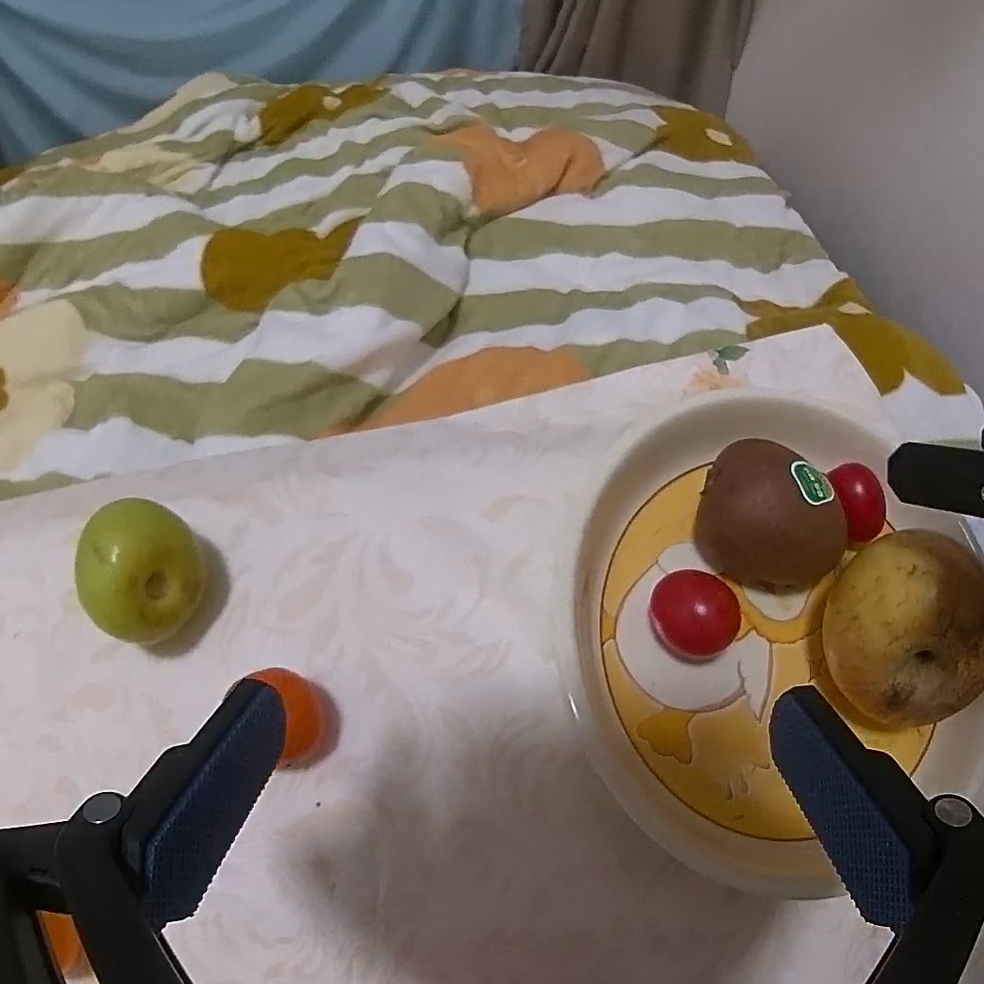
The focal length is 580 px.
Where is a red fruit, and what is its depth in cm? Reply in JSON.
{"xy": [693, 609], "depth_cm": 18.3}
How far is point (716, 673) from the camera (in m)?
0.200
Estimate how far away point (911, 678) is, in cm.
15.8
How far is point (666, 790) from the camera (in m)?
0.176
